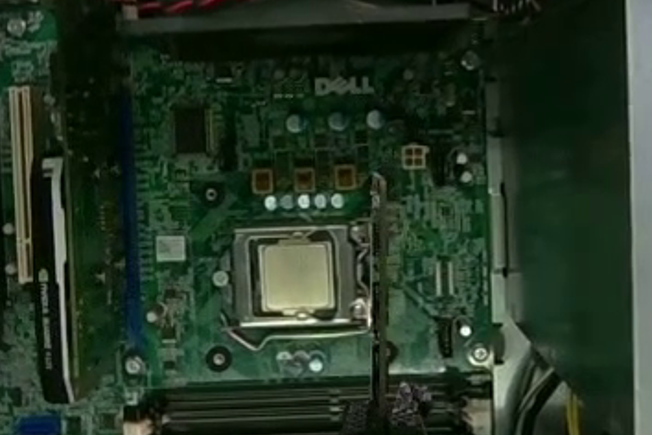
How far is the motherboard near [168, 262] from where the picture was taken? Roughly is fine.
About 33 cm.

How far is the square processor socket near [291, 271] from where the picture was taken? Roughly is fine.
About 32 cm.

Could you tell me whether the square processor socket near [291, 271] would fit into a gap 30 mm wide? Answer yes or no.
No.

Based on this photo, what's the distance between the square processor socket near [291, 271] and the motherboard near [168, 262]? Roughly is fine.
About 6 cm apart.

